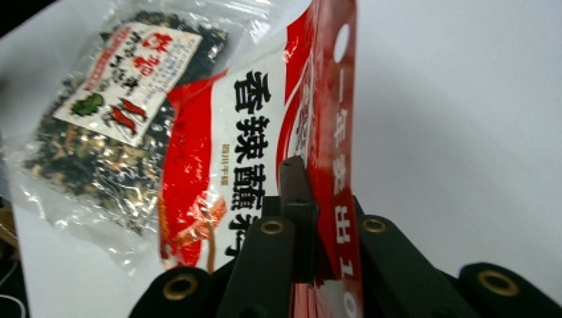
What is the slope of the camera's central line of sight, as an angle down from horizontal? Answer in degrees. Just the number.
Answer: 66
